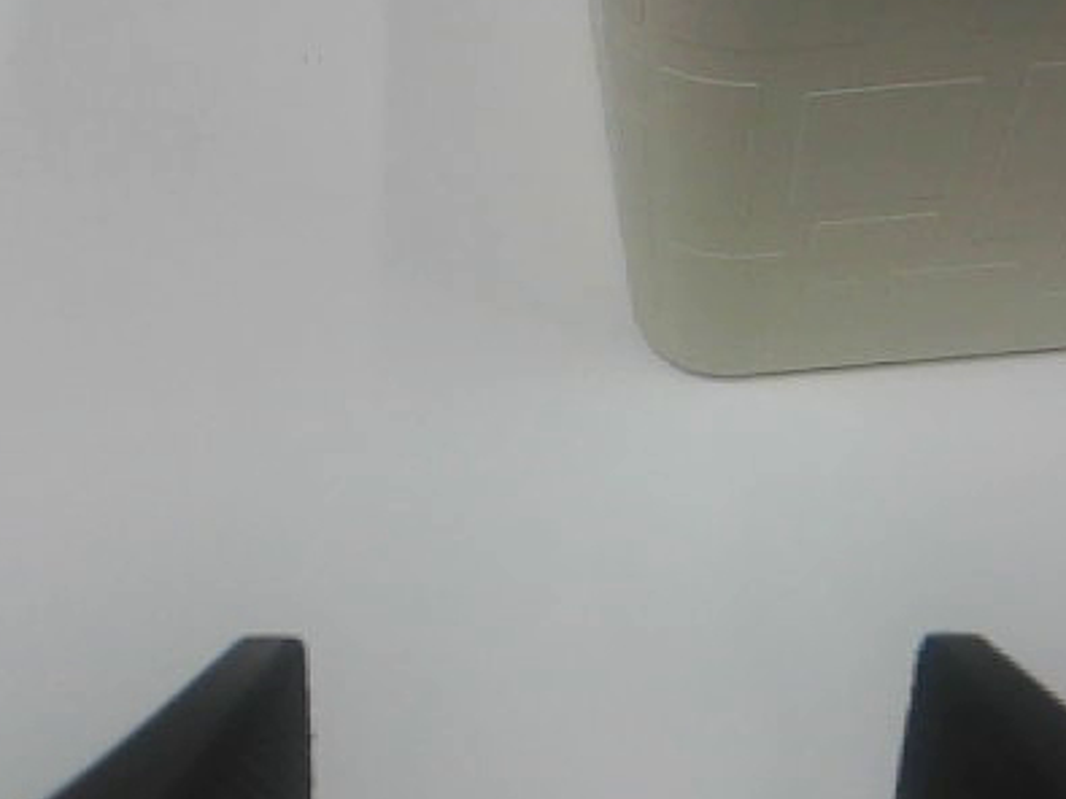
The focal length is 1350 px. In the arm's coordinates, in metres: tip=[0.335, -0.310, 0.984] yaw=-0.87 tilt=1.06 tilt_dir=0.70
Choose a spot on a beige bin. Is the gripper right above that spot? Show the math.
Beige bin: pixel (983, 136)
Going straight down, the gripper lands: below the image
Gap right in the image ≈ 0.111 m
Gap up in the image ≈ 0.239 m
Image right, in the arm's axes = (cos(yaw), sin(yaw)) = (cos(-0.87), sin(-0.87)) = (0.645, -0.764)
Image up, in the arm's axes = (-sin(yaw), cos(yaw)) = (0.764, 0.645)
Move = gap right * image right + gap up * image up = 0.111 * (0.645, -0.764) + 0.239 * (0.764, 0.645) = (0.254, 0.069) m
Target = tip + move = (0.335, -0.310) + (0.254, 0.069) = (0.589, -0.241) m
Distance to move = sqrt(0.254^2 + 0.069^2) = 0.263 m
Lined up (within 0.02 m)? 0.263 >= 0.02, so no
